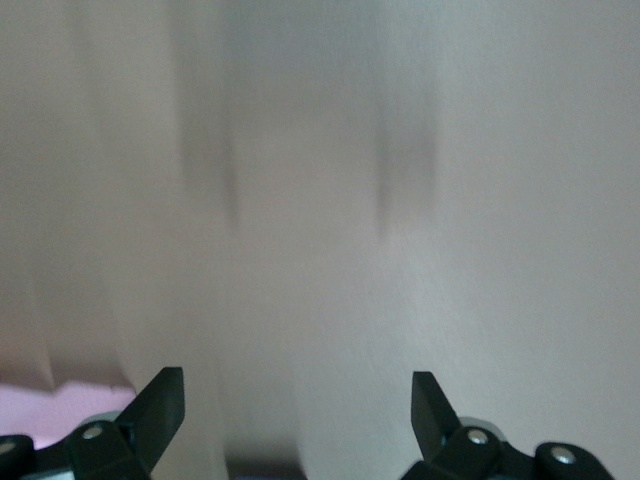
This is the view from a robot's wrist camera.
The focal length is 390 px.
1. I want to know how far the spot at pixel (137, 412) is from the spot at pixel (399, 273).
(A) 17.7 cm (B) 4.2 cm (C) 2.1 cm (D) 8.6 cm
A
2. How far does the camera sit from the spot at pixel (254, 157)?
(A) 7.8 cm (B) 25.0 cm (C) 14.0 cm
B
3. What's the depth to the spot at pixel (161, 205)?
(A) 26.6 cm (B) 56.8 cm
A
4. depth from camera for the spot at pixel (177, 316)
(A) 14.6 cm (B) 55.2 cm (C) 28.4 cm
C
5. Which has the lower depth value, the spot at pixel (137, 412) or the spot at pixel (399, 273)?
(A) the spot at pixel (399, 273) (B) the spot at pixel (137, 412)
B
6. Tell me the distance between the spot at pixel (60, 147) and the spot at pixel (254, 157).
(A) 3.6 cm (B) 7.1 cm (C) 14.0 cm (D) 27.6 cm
C
